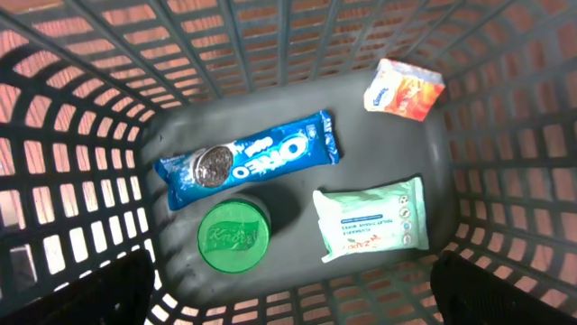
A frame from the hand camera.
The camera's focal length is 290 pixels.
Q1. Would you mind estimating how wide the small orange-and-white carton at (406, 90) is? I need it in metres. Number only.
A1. 0.076

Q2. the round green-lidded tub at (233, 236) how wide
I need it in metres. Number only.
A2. 0.065

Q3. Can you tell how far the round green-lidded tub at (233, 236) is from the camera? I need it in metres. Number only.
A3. 0.264

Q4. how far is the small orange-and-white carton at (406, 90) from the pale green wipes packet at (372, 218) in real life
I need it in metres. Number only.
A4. 0.148

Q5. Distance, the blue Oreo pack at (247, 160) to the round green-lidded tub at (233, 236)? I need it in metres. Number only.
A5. 0.092

